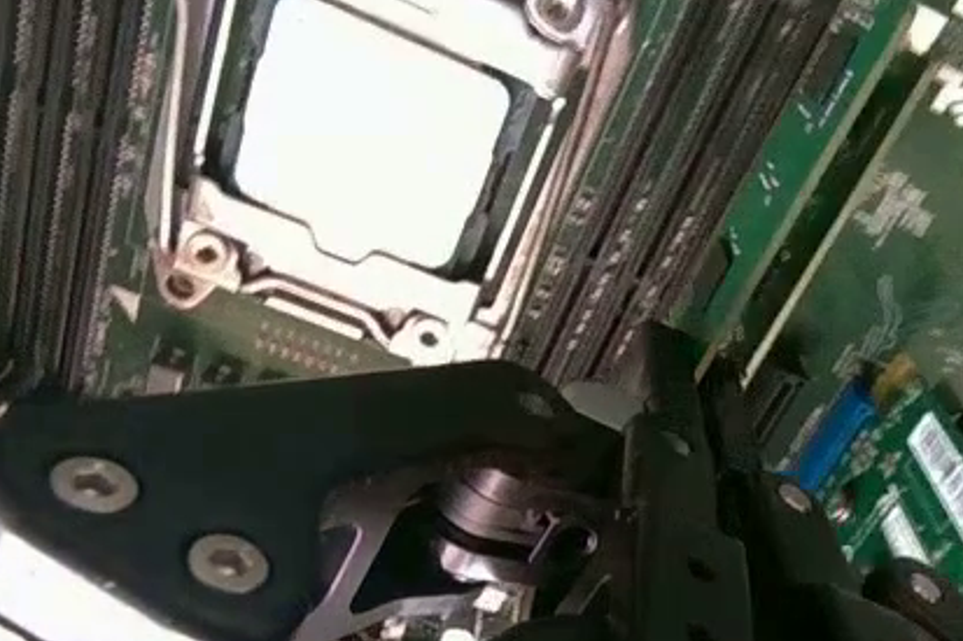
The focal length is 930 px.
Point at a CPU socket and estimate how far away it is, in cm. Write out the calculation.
Position in the image: (397, 73)
Opposite edges: (168, 84), (589, 149)
Size in the image = sqrt((589 - 168)^2 + (149 - 84)^2) = 426 px
Physical size: about 7.8 cm
Depth = focal length * physical size / size in the image = 930 * 7.8 / 426 = 17.0 cm
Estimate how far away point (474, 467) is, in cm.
10.9
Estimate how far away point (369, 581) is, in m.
0.104
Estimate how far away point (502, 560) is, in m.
0.114
